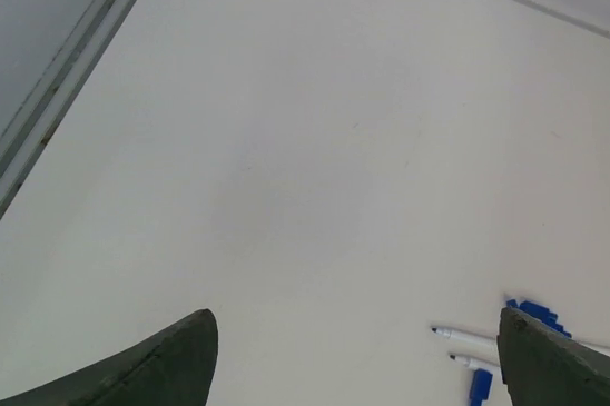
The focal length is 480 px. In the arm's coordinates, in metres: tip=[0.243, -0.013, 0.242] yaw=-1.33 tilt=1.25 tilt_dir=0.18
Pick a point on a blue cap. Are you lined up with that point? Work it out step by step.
Blue cap: pixel (482, 379)
Spot straight below the gripper: (298, 393)
Gap right in the image ≈ 0.149 m
Gap up in the image ≈ 0.013 m
Image right, in the arm's axes = (cos(yaw), sin(yaw)) = (cos(-1.33), sin(-1.33)) = (0.238, -0.971)
Image up, in the arm's axes = (-sin(yaw), cos(yaw)) = (0.971, 0.238)
Move = gap right · image right + gap up · image up = 0.149 · (0.238, -0.971) + 0.013 · (0.971, 0.238) = (0.048, -0.142) m
Target = tip + move = (0.243, -0.013) + (0.048, -0.142) = (0.291, -0.155) m
Length of the move = √(0.048² + (-0.142)²) = 0.150 m
Lined up (within 0.02 m)? 0.150 ≥ 0.02, so no
